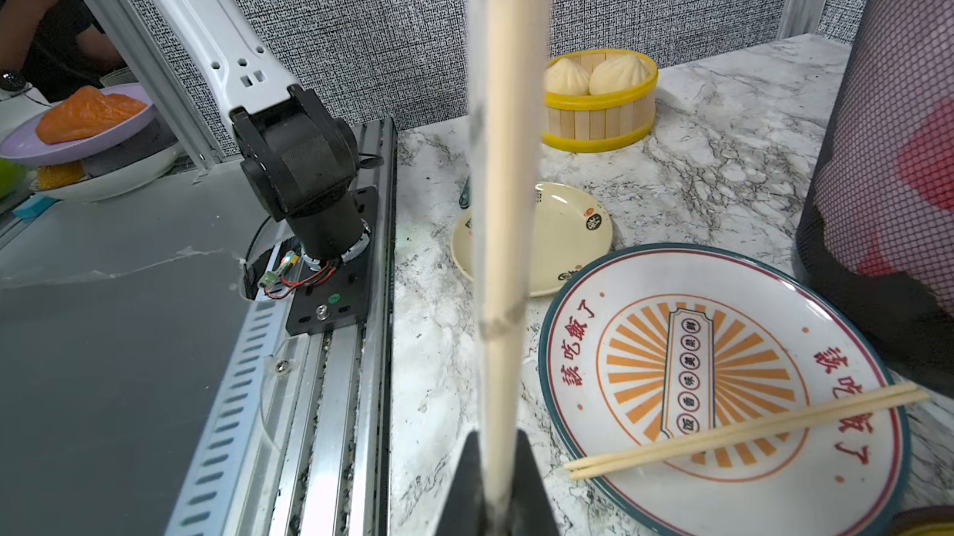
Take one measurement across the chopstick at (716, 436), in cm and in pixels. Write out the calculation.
Real span ≈ 19.3 cm
Edge pixels: (571, 471), (922, 389)
Span in pixels = √((922 - 571)² + (471 - 389)²) = 360 px
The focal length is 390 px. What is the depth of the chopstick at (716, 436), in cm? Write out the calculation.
Distance = focal length × real span / span in pixels = 390 × 19.3 / 360 = 20.9 cm
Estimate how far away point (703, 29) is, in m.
0.700
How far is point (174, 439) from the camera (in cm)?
29.0
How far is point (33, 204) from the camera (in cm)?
61.2
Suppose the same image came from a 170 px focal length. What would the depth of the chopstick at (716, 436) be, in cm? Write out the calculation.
Distance = focal length × real span / span in pixels = 170 × 19.3 / 360 = 9.1 cm
